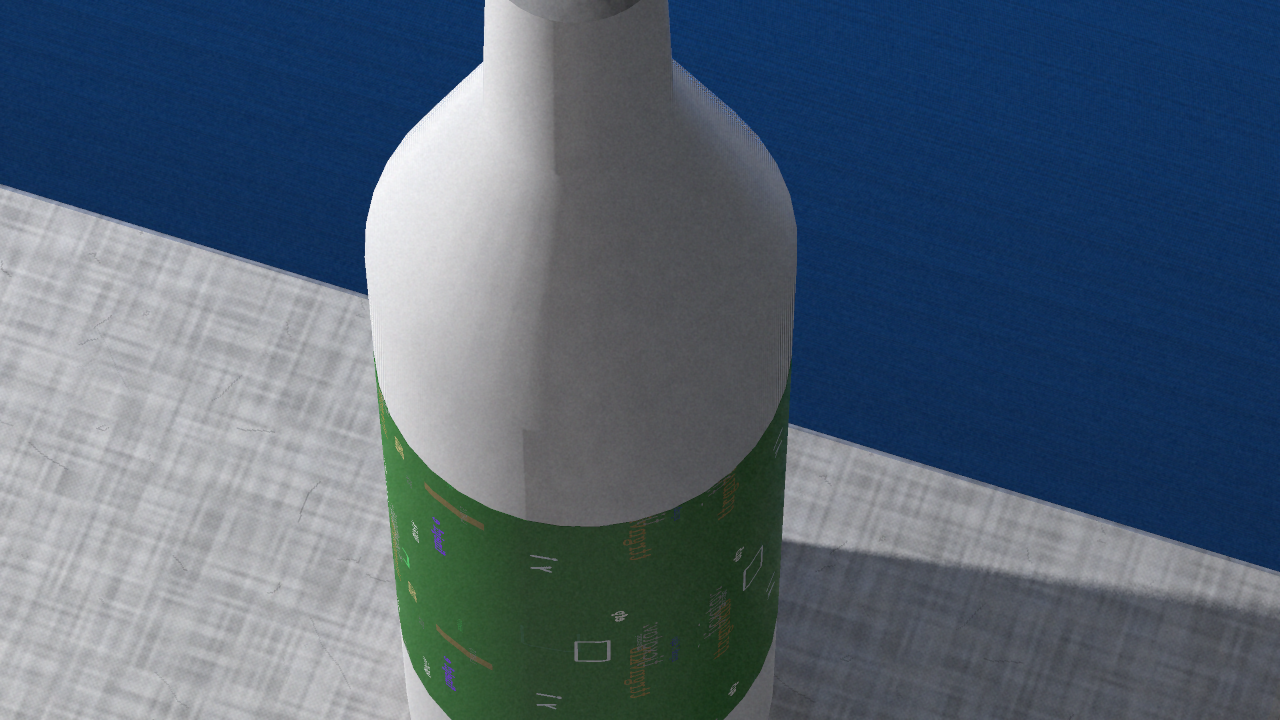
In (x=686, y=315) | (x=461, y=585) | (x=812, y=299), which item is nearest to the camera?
(x=686, y=315)

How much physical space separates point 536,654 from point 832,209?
777mm

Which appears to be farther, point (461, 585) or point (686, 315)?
point (461, 585)

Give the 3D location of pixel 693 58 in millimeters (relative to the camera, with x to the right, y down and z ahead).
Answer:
(17, -98, 1686)

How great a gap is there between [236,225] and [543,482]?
100.0 centimetres

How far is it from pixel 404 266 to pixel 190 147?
974 mm

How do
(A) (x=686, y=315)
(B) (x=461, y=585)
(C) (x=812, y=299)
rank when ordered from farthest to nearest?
1. (C) (x=812, y=299)
2. (B) (x=461, y=585)
3. (A) (x=686, y=315)

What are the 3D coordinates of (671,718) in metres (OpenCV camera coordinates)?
(0.006, 0.070, 1.009)

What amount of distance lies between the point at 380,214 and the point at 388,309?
0.057 feet

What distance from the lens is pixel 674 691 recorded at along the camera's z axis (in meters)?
1.00

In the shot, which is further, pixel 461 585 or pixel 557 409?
pixel 461 585

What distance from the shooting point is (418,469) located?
93.6 centimetres

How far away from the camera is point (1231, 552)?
6.103 ft

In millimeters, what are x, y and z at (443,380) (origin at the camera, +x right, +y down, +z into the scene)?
(-34, 4, 896)

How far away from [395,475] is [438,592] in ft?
0.10

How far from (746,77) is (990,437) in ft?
0.72

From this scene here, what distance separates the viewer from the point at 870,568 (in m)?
1.09

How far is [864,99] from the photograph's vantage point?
5.486 feet

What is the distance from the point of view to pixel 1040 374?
179.3cm

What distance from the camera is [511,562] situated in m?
0.94

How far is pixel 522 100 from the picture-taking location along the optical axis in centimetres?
84.3

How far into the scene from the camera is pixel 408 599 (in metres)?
1.00
